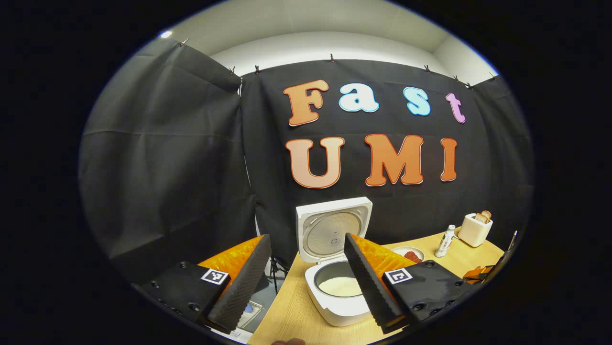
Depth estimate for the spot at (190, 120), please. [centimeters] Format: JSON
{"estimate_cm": 50.3}

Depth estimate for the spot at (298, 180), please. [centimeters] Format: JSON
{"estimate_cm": 83.8}

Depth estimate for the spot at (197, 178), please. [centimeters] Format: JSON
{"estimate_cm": 53.3}

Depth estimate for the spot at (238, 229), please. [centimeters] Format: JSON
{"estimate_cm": 72.5}

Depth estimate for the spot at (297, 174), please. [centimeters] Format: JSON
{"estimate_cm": 83.7}

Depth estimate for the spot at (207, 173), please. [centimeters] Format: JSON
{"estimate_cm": 59.3}

